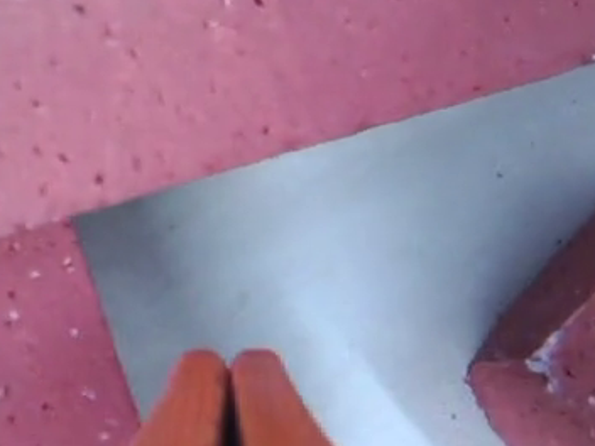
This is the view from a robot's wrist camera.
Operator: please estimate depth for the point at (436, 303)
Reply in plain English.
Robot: Close to 0.221 m.
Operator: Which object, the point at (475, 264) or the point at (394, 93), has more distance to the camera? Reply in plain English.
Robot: The point at (475, 264) is deeper.
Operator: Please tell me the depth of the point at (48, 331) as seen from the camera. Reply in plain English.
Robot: 0.149 m or so.
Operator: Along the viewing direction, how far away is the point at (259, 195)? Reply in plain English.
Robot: The camera is 0.216 m from the point at (259, 195).
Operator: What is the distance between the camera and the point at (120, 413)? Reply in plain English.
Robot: Roughly 0.149 m from the viewpoint.
